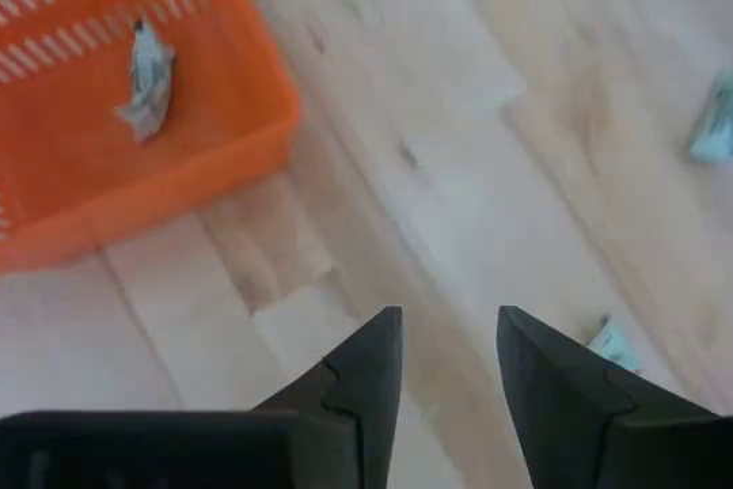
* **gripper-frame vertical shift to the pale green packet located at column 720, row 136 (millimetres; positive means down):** -31
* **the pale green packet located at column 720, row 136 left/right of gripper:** right
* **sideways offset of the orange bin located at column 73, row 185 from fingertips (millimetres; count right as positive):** -168
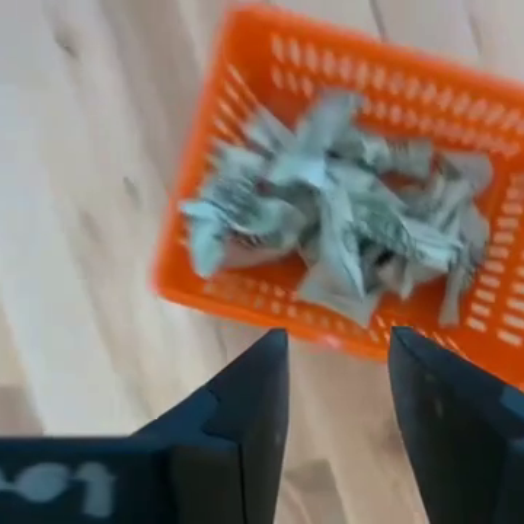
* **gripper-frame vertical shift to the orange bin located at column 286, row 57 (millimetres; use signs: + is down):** -70
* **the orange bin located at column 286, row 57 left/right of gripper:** left
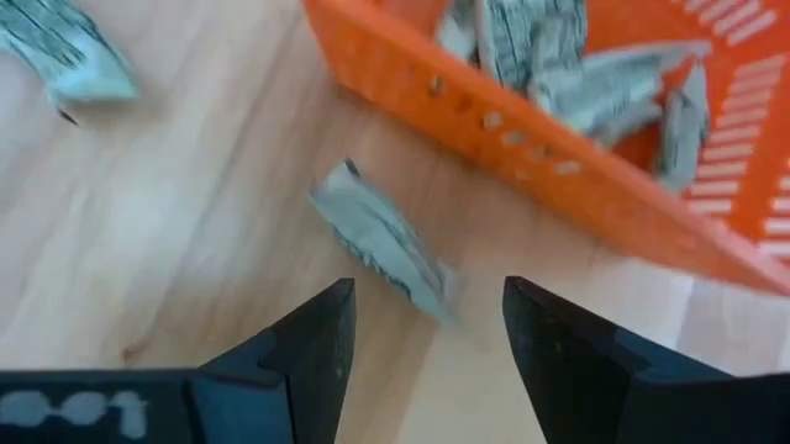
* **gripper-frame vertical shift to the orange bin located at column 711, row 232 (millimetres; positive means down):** -27
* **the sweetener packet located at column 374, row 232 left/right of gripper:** left
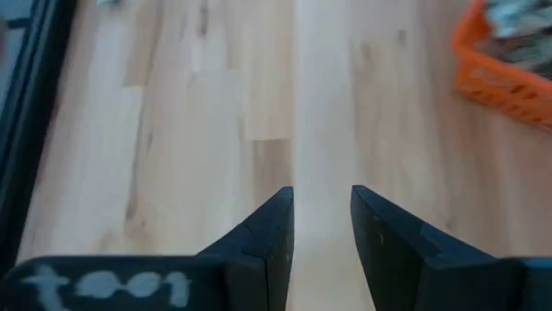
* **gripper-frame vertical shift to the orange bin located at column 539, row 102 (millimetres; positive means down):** -26
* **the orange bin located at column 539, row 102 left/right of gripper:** right
